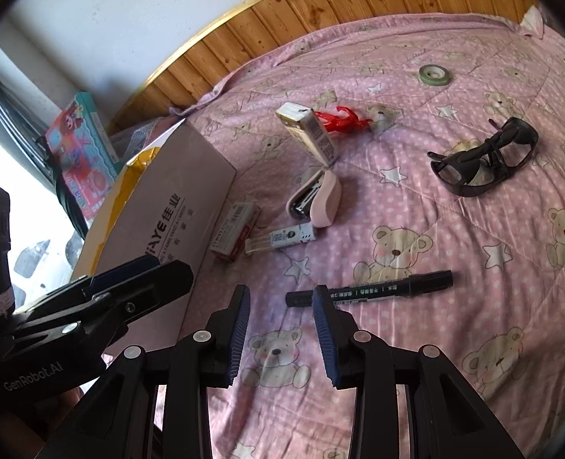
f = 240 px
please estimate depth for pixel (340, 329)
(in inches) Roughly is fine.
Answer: 3 in
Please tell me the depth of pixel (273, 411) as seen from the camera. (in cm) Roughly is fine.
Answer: 15 cm
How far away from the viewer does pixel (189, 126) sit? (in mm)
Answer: 283 mm
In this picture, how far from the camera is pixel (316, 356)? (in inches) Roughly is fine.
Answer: 6 in
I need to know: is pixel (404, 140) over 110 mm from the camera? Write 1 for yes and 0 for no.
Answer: 1
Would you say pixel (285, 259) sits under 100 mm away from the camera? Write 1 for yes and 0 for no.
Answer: 0
